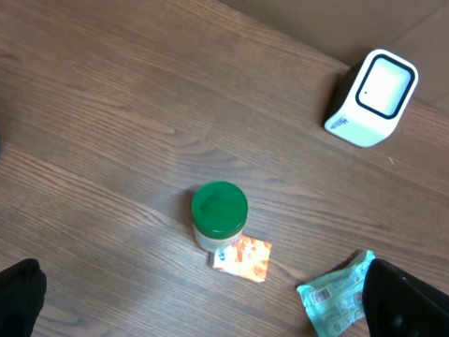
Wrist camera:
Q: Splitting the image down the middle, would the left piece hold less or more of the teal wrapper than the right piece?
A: Less.
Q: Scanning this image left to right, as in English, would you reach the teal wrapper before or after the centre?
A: After.
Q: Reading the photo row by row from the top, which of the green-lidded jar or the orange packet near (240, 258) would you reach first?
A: The green-lidded jar.
